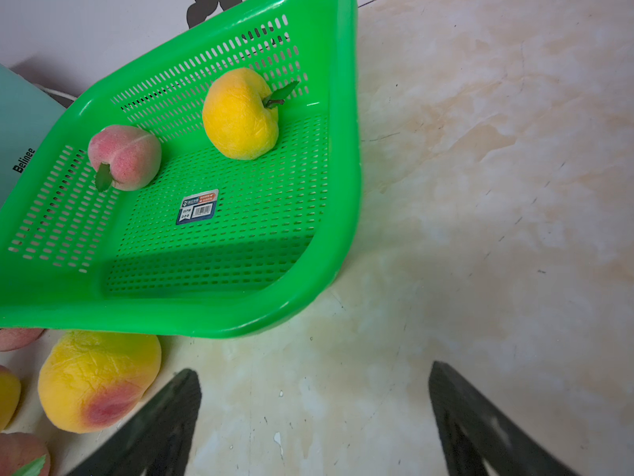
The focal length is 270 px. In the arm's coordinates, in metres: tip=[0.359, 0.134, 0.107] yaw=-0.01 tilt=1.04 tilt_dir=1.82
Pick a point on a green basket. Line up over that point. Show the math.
Green basket: at (86, 258)
Spot straight below the gripper: (373, 390)
Gap right in the image ~ -0.318 m
Gap up in the image ~ 0.123 m
Image right, in the arm's axes = (cos(yaw), sin(yaw)) = (cos(-0.01), sin(-0.01)) = (1.000, -0.010)
Image up, in the arm's axes = (-sin(yaw), cos(yaw)) = (0.010, 1.000)
Move = gap right * image right + gap up * image up = -0.318 * (1.000, -0.010) + 0.123 * (0.010, 1.000) = (-0.317, 0.126) m
Goal = tip + move = (0.359, 0.134) + (-0.317, 0.126) = (0.042, 0.260) m
Distance to move = sqrt((-0.317)**2 + 0.126**2) = 0.341 m
Already lined up (within 0.02 m)? 0.341 >= 0.02, so no
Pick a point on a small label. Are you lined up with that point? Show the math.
Small label: at (197, 205)
Spot straight below the gripper: (373, 390)
Gap right in the image ~ -0.181 m
Gap up in the image ~ 0.169 m
Image right, in the arm's axes = (cos(yaw), sin(yaw)) = (cos(-0.01), sin(-0.01)) = (1.000, -0.010)
Image up, in the arm's axes = (-sin(yaw), cos(yaw)) = (0.010, 1.000)
Move = gap right * image right + gap up * image up = -0.181 * (1.000, -0.010) + 0.169 * (0.010, 1.000) = (-0.179, 0.171) m
Goal = tip + move = (0.359, 0.134) + (-0.179, 0.171) = (0.180, 0.305) m
Distance to move = sqrt((-0.179)**2 + 0.171**2) = 0.248 m
Lined up (within 0.02 m)? 0.248 >= 0.02, so no
